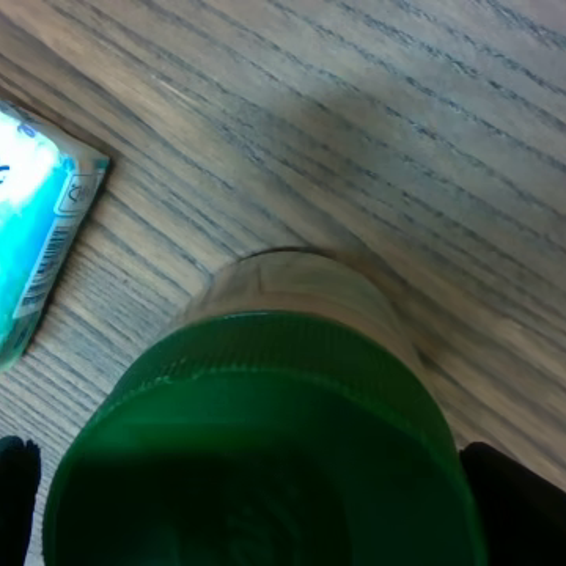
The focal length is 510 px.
| planar end effector move to the green-lidded jar | 1 millimetre right / 22 millimetres up |
